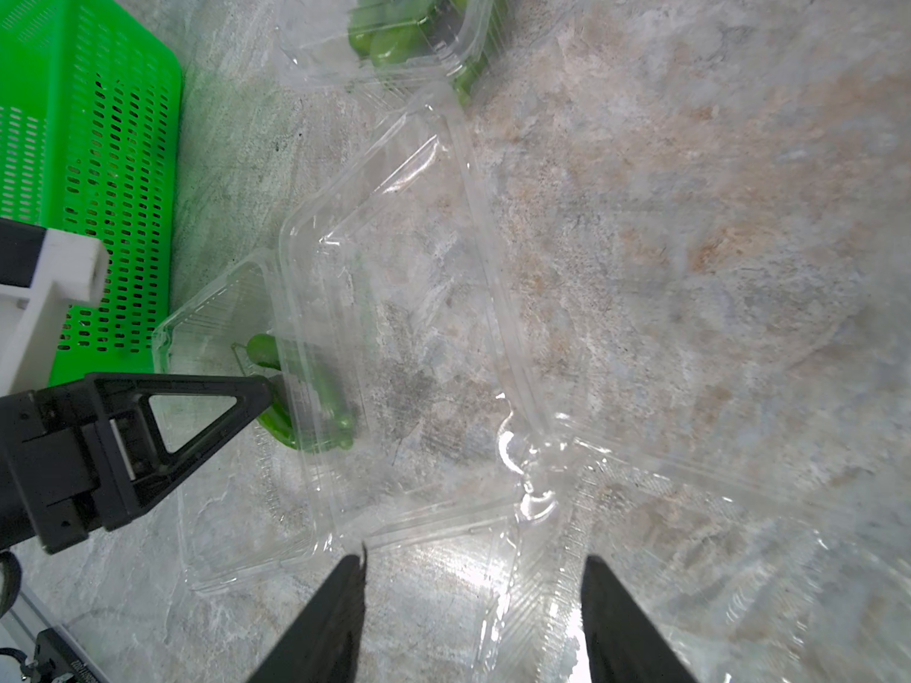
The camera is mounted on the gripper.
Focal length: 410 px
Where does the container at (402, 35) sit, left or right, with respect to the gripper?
The side of the gripper that the container at (402, 35) is on is the left.
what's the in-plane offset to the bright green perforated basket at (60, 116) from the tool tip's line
Depth aside, aligning with the bright green perforated basket at (60, 116) needs a move of 11.8 inches left and 3.8 inches up.
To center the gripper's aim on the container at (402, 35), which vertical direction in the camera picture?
Seen from the hand camera, aiming at the container at (402, 35) calls for a shift up.
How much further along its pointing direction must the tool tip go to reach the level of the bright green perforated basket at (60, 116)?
The axial distance from the jaws to the bright green perforated basket at (60, 116) is 10.2 inches.
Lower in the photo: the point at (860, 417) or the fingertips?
The fingertips are lower in the photo.
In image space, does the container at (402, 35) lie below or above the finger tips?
In the picture, the container at (402, 35) is above the finger tips.
